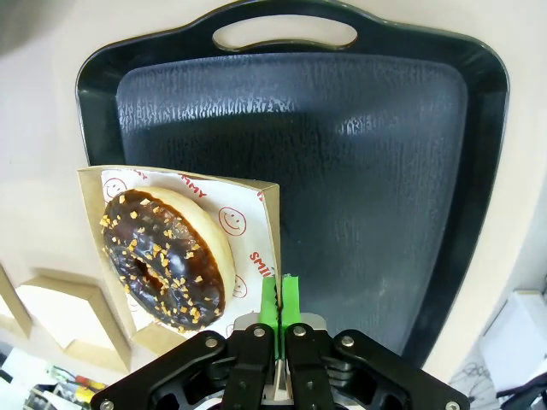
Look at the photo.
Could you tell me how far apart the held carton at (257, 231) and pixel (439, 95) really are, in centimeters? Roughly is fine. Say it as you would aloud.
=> fifteen centimetres
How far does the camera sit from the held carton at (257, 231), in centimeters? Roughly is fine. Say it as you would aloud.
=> fifteen centimetres
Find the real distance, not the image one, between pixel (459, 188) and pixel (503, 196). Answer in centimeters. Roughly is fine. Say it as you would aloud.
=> five centimetres
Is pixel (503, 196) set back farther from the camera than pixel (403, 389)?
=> yes
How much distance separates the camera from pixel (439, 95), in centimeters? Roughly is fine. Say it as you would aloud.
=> eighteen centimetres
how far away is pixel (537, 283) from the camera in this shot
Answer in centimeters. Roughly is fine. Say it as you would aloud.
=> one hundred twenty-five centimetres
